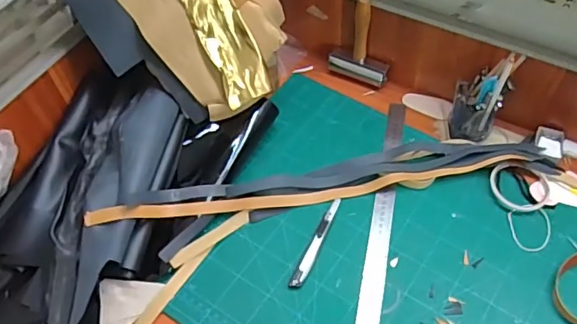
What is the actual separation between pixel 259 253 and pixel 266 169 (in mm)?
135

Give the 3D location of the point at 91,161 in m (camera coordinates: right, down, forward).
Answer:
(-0.273, 0.000, 0.762)

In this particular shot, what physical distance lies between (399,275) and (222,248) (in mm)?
244

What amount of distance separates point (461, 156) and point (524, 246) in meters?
0.161

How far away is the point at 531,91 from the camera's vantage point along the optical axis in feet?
2.589

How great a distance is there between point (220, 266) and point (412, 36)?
17.92 inches

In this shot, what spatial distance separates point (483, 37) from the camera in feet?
2.451

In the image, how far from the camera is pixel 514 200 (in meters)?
0.745

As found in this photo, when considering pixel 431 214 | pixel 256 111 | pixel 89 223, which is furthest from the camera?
pixel 256 111

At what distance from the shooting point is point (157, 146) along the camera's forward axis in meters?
0.767

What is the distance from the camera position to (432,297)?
2.216 ft

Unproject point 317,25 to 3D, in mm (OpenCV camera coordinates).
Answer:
(50, -233, 903)

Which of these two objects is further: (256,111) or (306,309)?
(256,111)

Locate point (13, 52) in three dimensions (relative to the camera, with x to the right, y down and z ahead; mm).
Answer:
(-354, -141, 719)

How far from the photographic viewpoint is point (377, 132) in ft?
2.755

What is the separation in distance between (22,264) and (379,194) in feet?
1.590

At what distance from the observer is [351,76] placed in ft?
3.020

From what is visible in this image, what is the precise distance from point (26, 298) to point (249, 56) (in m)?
0.428

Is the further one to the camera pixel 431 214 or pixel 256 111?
pixel 256 111

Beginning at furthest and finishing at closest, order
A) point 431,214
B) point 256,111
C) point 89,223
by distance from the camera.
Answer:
point 256,111
point 431,214
point 89,223

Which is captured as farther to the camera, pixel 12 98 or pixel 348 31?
pixel 348 31

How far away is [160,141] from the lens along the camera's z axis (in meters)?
0.773

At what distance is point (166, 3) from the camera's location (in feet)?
2.454
